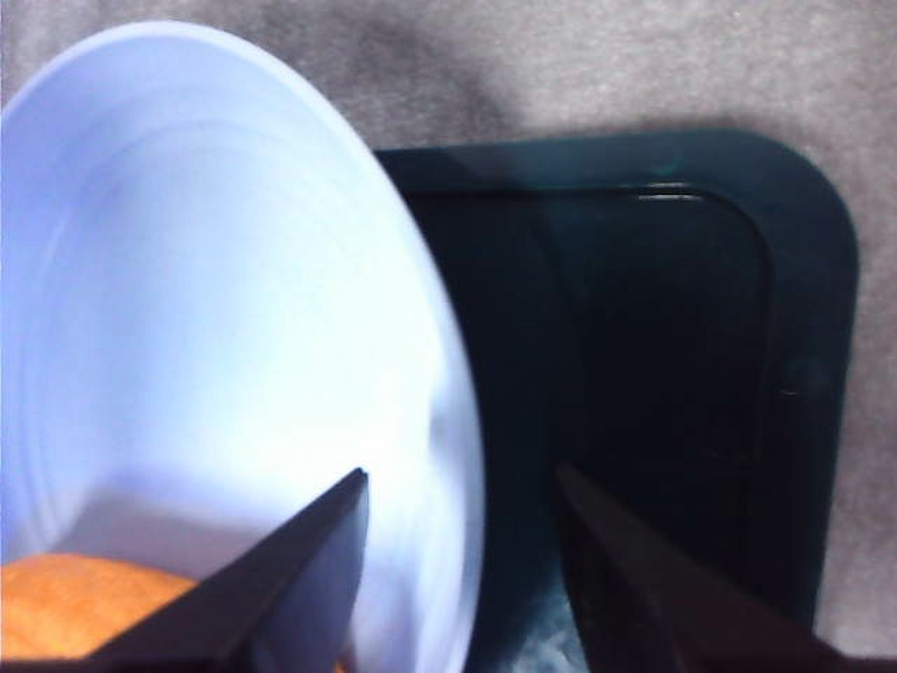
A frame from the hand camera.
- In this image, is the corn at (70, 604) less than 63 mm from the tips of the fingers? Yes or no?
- No
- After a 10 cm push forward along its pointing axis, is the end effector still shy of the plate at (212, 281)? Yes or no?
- No
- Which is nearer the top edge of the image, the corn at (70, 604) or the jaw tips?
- The jaw tips
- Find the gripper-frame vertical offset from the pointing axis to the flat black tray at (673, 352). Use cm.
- 2.6 cm up
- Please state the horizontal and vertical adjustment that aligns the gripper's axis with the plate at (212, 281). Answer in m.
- 0.068 m left / 0.023 m up
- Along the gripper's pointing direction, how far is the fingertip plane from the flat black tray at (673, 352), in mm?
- 6 mm
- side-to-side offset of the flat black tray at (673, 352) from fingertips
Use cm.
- 3.9 cm right
